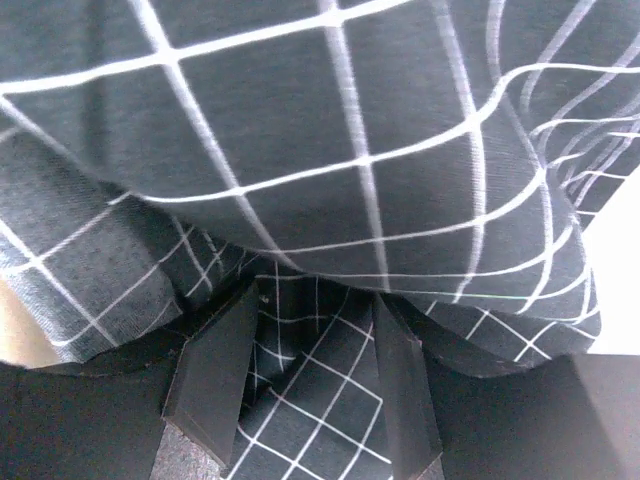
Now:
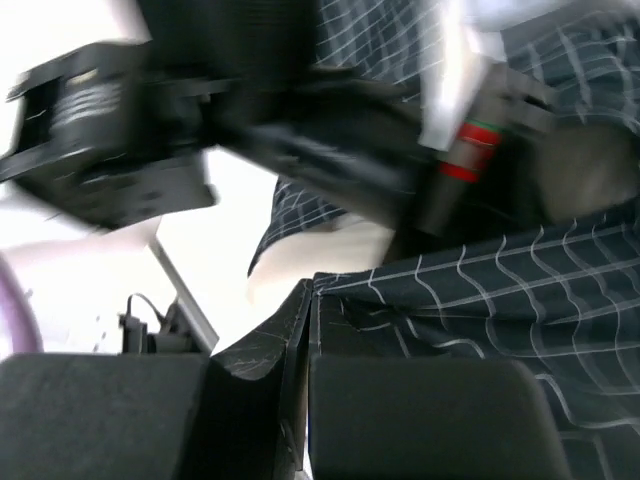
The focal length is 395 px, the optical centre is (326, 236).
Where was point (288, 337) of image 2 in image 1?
on the gripper
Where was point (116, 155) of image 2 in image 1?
moved
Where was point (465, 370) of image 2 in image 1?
on the gripper
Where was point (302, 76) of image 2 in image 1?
moved
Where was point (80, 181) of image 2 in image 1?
moved
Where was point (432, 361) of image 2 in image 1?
on the gripper
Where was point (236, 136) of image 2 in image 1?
moved
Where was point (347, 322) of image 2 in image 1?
on the gripper
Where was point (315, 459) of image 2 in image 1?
on the gripper
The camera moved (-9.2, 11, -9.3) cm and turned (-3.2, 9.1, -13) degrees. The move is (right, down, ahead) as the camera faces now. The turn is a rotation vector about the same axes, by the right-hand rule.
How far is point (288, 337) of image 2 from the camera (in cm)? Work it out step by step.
Match in image 1: it moves with the camera, so can't triangulate
Depth ≈ 8.9 cm
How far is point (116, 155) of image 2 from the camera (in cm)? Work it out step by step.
Match in image 1: it moved, so can't triangulate
Depth ≈ 16.0 cm
